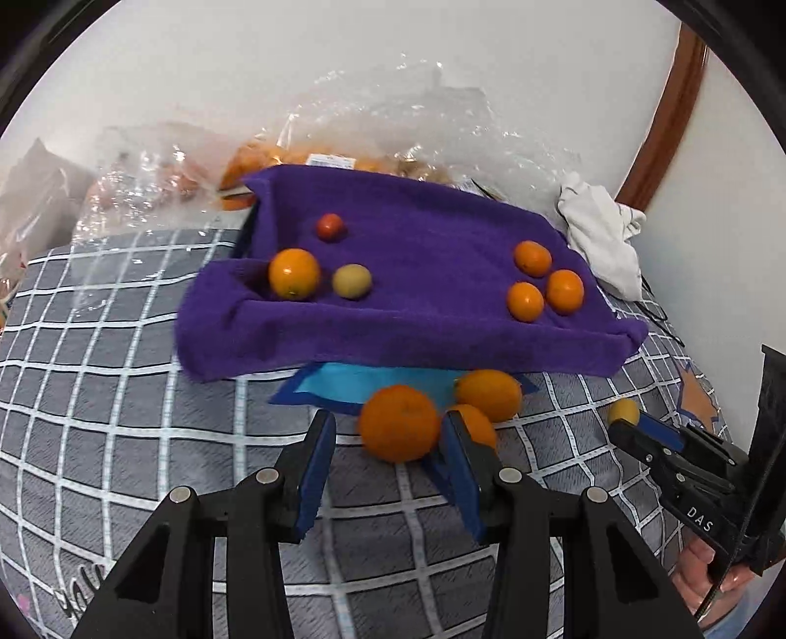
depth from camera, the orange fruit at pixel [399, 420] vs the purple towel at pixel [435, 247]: closer
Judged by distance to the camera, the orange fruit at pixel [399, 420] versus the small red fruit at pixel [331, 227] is closer.
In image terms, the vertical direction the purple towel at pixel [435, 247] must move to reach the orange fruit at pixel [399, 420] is down.
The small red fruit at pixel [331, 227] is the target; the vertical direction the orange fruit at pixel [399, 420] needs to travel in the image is up.
